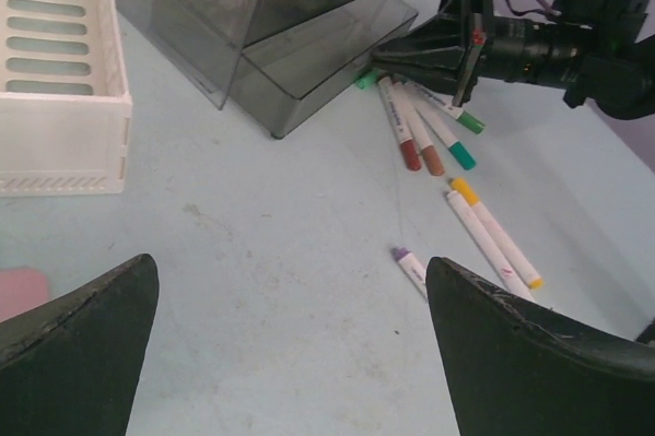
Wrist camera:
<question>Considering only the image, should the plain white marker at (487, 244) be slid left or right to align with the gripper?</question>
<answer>left</answer>
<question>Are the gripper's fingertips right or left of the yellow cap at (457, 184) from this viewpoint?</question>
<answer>left</answer>
